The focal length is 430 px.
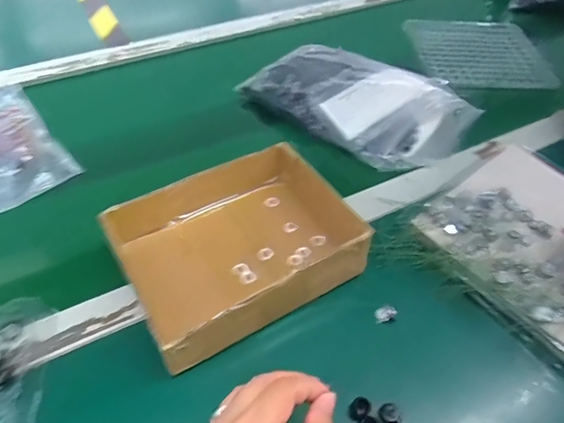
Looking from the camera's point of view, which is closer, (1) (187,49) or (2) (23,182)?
(2) (23,182)

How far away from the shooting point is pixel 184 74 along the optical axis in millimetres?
700

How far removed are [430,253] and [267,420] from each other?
0.870ft

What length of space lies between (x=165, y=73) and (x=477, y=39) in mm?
576

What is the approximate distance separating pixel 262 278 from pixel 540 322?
0.25 m

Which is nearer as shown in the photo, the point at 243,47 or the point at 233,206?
the point at 233,206

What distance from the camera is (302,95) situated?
1.928 ft

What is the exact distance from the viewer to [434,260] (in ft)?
1.41

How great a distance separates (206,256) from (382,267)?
0.18 m

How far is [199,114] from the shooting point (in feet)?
2.36

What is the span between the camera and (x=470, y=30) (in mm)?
840

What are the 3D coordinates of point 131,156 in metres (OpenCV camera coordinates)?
(-0.272, -0.099, 0.774)

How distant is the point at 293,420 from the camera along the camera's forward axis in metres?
0.26

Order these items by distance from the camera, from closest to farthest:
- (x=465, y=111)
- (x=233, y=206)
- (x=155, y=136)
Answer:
(x=233, y=206), (x=465, y=111), (x=155, y=136)

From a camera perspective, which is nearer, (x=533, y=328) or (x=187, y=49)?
(x=533, y=328)

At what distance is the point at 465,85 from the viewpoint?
0.76 metres

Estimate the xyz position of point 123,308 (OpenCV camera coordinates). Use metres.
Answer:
(-0.147, 0.090, 0.401)

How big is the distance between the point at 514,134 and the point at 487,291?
0.32 meters

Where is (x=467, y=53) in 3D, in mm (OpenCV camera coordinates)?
(333, -283, 775)

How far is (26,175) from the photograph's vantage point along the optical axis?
50.7cm

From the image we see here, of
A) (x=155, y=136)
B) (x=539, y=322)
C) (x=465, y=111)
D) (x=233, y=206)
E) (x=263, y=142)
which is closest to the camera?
(x=539, y=322)

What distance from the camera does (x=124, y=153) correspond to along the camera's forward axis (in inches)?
30.48

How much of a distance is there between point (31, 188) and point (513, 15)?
1066mm
